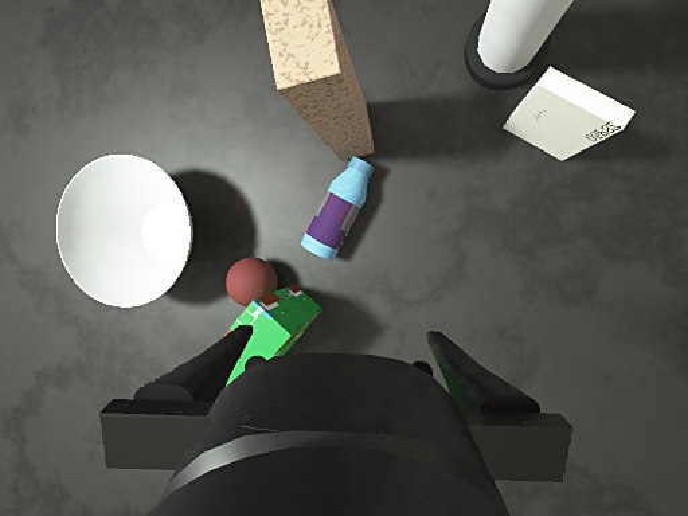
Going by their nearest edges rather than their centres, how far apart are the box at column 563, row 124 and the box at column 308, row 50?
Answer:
153 mm
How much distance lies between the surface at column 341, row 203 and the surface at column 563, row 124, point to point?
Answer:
235 mm
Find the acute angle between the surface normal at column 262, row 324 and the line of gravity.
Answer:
0°
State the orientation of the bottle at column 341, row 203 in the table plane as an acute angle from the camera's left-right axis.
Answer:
62°
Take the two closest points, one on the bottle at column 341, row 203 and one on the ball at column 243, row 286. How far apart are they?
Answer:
49 mm
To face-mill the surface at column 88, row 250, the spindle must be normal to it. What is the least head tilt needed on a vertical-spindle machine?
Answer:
59°
